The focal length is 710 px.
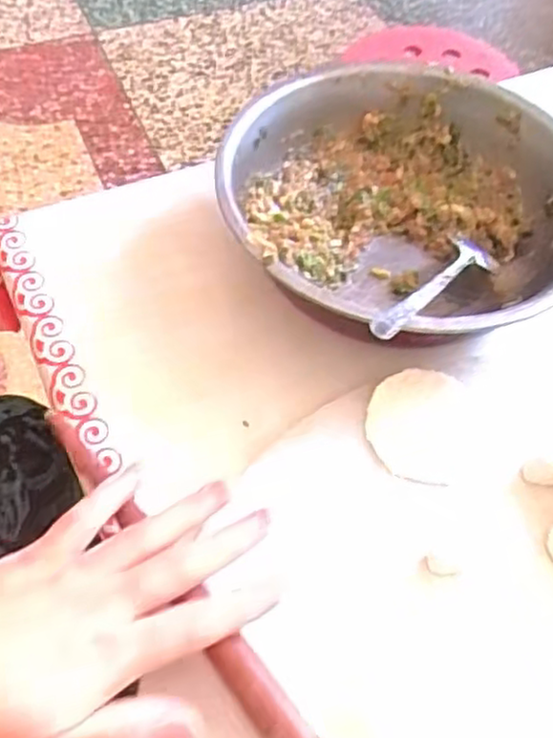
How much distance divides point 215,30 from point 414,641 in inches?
70.59

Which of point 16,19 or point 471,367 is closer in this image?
point 471,367

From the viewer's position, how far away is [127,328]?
466 millimetres

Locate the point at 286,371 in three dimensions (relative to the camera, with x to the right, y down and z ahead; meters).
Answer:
(0.006, 0.002, 0.448)

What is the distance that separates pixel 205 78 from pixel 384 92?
4.272ft

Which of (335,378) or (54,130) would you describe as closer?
(335,378)

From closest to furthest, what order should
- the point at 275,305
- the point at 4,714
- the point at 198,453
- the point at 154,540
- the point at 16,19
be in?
the point at 4,714, the point at 154,540, the point at 198,453, the point at 275,305, the point at 16,19

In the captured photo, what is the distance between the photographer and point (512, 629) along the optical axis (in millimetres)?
353

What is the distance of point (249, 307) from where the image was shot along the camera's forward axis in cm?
46.8

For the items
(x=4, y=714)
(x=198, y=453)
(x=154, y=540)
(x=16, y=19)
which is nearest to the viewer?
(x=4, y=714)

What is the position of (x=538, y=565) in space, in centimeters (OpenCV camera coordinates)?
(13.7, 10.2, 37.0)

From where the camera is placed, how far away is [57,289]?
19.18 inches

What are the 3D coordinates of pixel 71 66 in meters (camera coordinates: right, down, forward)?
(-0.489, -0.720, 1.698)

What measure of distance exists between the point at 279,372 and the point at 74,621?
20.3 cm

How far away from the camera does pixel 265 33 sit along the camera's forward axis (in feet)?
5.986

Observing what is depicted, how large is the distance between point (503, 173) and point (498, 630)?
0.335 metres

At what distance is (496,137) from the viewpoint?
1.740ft

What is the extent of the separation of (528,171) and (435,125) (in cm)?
8.0

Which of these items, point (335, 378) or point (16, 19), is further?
point (16, 19)

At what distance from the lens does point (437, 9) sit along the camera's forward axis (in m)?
1.929

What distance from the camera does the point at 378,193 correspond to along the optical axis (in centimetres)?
53.3

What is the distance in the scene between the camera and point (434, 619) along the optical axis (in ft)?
1.150

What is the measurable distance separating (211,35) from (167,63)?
16.4 centimetres
